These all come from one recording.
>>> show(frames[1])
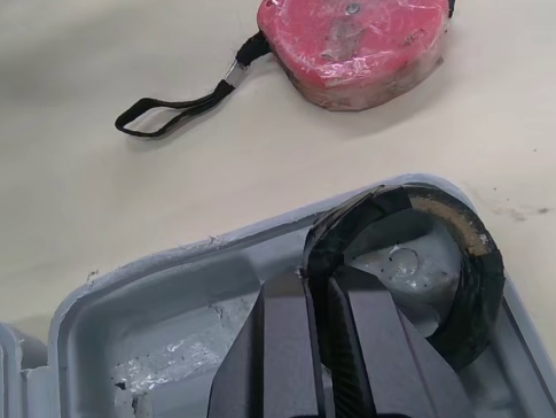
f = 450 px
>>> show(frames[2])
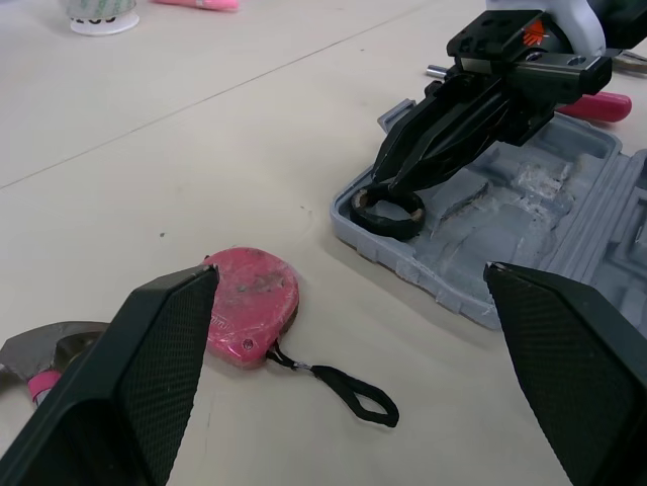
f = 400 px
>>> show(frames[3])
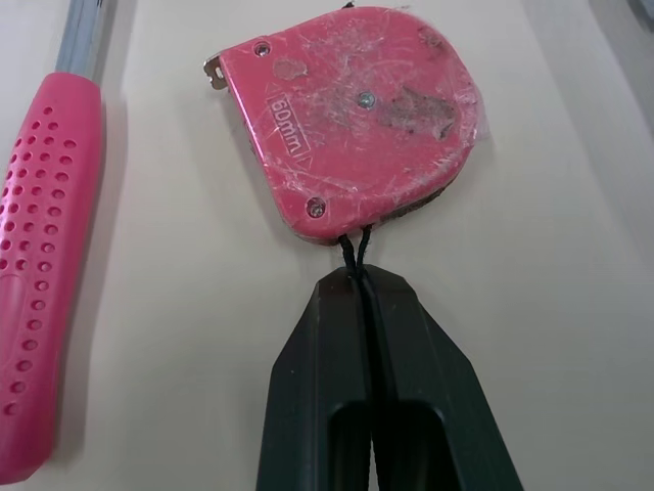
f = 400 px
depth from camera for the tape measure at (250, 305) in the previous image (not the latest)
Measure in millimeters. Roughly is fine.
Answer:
184 mm
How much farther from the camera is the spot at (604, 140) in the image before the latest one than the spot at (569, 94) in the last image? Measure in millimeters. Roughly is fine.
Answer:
172 mm
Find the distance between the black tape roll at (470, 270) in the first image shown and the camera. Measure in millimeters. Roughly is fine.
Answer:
94 mm
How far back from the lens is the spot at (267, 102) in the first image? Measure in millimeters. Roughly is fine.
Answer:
166 mm
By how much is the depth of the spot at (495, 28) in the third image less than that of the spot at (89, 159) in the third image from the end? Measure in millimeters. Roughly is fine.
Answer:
58 mm
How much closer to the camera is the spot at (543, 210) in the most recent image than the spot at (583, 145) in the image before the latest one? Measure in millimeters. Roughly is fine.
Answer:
185 mm
